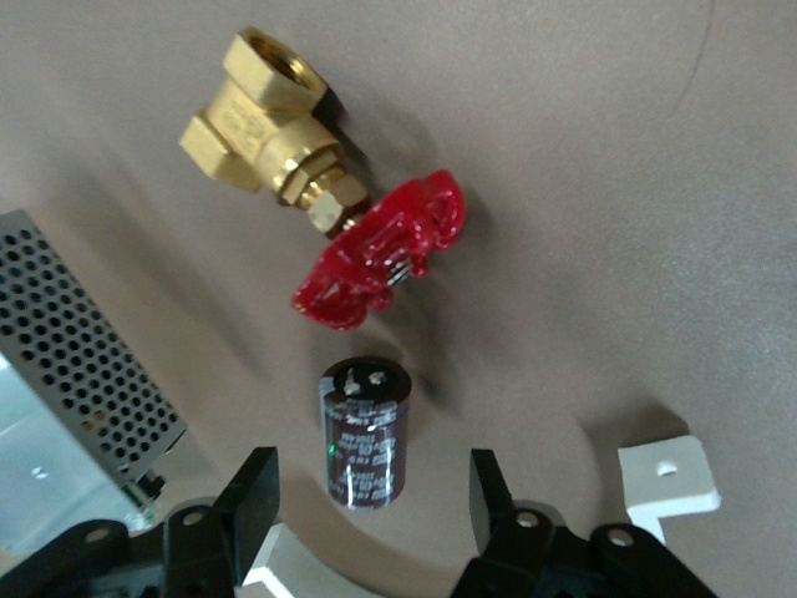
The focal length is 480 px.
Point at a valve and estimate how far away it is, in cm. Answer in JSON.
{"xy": [334, 212], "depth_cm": 11.9}
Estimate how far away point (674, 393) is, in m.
0.153
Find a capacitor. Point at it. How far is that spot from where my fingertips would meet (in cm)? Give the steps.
Where the fingertips would meet: at (372, 486), depth ≈ 16.4 cm
Capacitor: at (364, 434), depth ≈ 15.0 cm
Forward = object depth − fingertip depth = 15.0 − 16.4 = -1.4 cm
Right of the fingertips ≈ -0.2 cm
Down from the fingertips ≈ -2.2 cm
Total distance = √(forward² + right² + down²) = √((-1.4)² + (-0.2)² + (-2.2)²) = 2.6 cm
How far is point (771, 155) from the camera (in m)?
0.118
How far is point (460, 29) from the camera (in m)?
0.121
